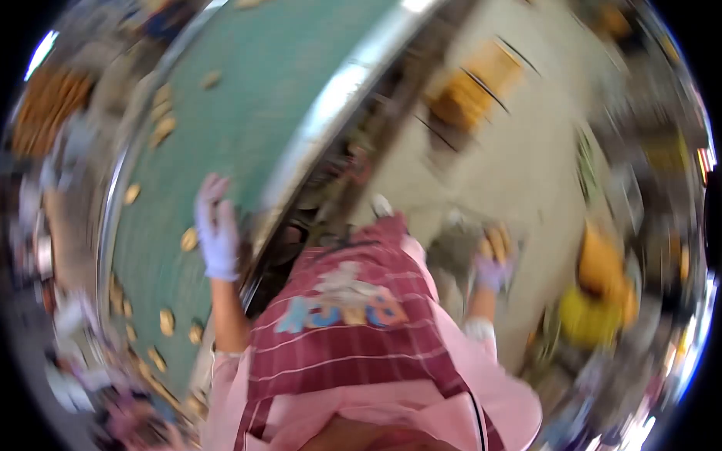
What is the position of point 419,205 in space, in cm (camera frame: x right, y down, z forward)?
(35.3, -12.1, 140.8)

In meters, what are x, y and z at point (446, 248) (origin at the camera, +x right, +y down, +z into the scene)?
(0.420, 0.115, 1.118)

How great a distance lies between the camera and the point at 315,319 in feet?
0.770

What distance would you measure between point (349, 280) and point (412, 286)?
0.278ft

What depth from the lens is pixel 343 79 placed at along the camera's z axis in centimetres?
38.4

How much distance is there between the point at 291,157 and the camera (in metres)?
0.422

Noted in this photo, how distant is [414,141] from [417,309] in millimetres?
1321

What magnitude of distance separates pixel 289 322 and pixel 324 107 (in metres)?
0.359

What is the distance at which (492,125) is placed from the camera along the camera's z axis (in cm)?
138.7

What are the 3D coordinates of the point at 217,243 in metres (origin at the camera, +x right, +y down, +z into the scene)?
(-0.208, 0.026, 0.302)

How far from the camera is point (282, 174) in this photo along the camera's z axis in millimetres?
426

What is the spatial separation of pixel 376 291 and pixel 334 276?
0.286ft

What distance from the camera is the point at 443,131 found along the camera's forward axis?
1292 millimetres

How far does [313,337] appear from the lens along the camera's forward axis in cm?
21.3

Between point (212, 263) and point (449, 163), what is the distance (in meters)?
1.395

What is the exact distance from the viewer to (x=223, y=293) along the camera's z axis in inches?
12.37

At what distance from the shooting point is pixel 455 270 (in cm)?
96.3

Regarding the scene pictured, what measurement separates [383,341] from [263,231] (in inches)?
11.73
